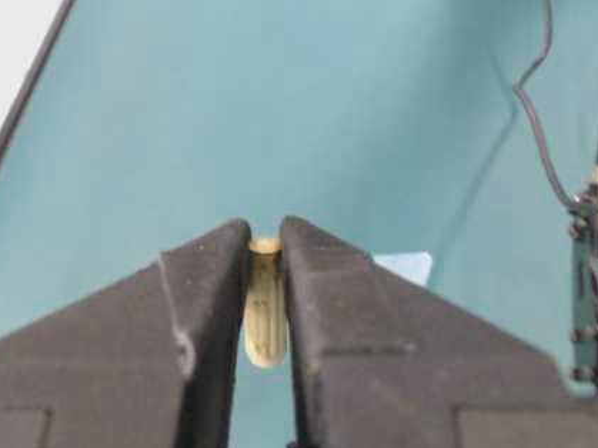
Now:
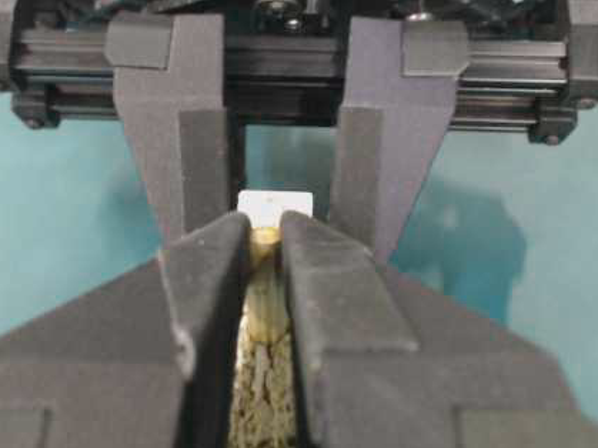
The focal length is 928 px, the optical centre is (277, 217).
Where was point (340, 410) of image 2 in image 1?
on the gripper
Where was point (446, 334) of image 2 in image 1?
on the gripper
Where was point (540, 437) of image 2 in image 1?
on the gripper
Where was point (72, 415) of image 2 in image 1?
on the gripper
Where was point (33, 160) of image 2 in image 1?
out of view
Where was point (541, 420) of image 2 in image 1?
on the gripper
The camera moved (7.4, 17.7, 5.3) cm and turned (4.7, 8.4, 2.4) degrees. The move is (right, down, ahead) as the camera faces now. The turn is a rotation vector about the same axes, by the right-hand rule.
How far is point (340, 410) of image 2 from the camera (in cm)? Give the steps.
In image 1: it moves with the camera, so can't triangulate
Depth by eye ≈ 8.5 cm
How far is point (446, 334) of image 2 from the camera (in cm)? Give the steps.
In image 1: it moves with the camera, so can't triangulate
Depth by eye ≈ 9.7 cm
